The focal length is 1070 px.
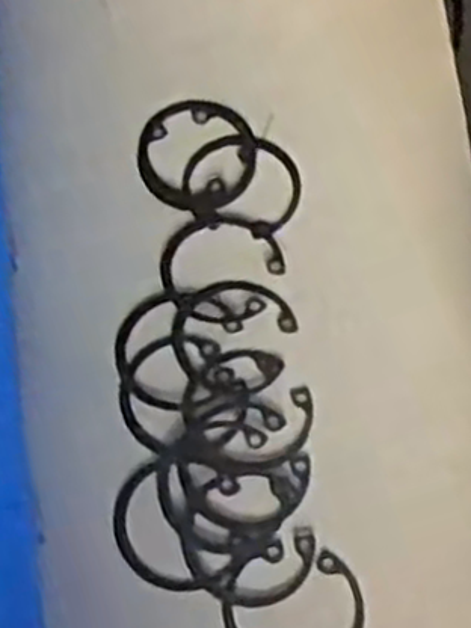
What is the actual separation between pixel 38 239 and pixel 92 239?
0.053ft

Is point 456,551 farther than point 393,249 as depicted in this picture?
No

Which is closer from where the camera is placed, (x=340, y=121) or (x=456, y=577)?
(x=456, y=577)

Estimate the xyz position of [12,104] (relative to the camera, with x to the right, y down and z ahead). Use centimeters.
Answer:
(-7.0, -6.6, 33.2)

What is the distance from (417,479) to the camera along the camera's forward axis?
29.3 centimetres

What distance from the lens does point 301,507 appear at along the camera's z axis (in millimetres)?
289

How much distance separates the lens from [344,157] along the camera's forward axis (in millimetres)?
336

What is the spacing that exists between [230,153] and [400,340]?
79 mm

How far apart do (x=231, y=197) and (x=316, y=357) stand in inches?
2.24

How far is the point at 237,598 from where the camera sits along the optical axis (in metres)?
0.278

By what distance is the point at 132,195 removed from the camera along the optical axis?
325 millimetres

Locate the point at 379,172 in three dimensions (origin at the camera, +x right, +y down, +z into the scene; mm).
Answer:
(44, -44, 334)

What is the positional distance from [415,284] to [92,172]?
0.337 ft

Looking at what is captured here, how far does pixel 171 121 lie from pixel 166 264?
5.0cm

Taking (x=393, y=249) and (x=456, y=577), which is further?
(x=393, y=249)

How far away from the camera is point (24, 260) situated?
313mm

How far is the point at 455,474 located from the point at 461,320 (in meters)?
0.045

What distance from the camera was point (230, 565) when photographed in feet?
0.924

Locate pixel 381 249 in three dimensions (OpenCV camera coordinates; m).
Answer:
(0.043, -0.019, 0.323)

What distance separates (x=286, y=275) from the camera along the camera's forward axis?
0.317 m

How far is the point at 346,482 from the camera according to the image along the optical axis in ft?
0.959
